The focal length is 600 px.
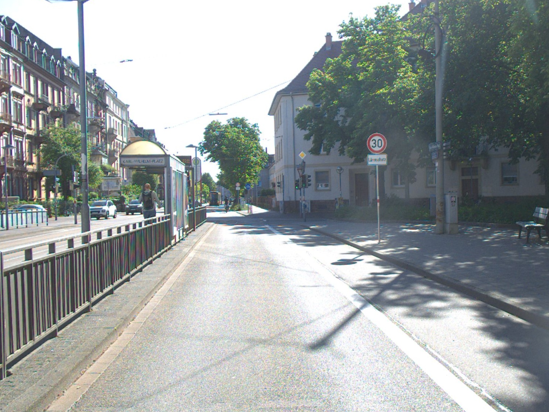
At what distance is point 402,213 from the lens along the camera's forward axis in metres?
27.8

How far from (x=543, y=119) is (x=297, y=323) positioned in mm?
21360

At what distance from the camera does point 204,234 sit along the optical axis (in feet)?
78.7

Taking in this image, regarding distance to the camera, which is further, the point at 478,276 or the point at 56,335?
the point at 478,276

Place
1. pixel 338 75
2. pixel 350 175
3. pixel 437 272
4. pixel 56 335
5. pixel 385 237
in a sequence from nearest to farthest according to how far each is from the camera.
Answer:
pixel 56 335 → pixel 437 272 → pixel 385 237 → pixel 338 75 → pixel 350 175

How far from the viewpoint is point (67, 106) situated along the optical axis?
79527mm

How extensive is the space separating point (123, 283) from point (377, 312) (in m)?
4.50

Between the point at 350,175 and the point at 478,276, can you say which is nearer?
the point at 478,276

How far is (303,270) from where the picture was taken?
12433 mm

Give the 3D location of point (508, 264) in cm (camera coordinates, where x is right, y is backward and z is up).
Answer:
(447, -1120, -107)

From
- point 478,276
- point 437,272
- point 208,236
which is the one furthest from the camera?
point 208,236

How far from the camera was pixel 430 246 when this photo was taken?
52.4ft

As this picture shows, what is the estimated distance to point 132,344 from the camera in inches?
247

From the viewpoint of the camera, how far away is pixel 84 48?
8.05 meters

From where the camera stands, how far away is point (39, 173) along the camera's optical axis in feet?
213

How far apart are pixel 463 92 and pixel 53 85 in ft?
211

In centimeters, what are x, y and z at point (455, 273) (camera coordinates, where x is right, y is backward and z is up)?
(330, -1079, -117)

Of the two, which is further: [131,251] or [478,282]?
[131,251]

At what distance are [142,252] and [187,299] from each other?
9.95ft

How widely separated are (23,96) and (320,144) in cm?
3393

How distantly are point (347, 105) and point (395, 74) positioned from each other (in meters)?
12.5

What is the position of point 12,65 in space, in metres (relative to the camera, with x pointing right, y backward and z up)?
(-25.67, -60.30, 13.18)

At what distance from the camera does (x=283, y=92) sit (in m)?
53.1
